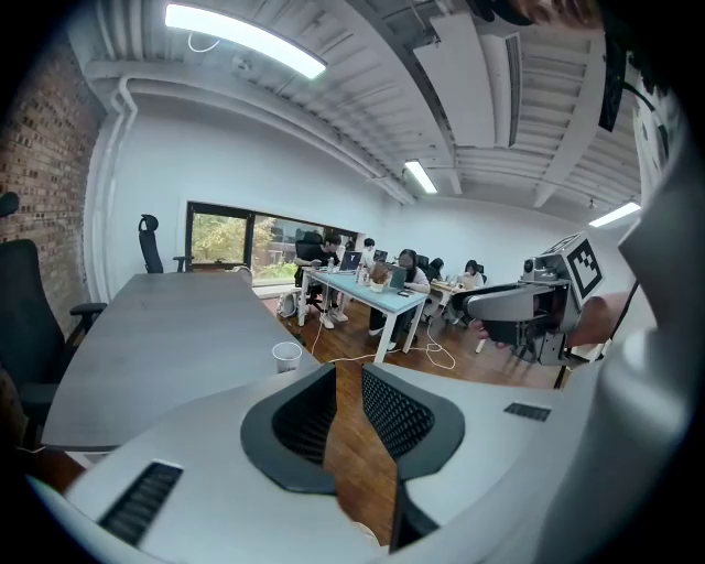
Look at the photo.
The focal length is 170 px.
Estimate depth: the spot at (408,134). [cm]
205.0 cm
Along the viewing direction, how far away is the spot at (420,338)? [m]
2.180 m
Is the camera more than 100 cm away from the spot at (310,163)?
yep
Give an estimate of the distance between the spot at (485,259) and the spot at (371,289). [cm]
340.3 cm
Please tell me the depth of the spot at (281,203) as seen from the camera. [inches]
90.6 in
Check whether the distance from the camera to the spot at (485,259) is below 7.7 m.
yep
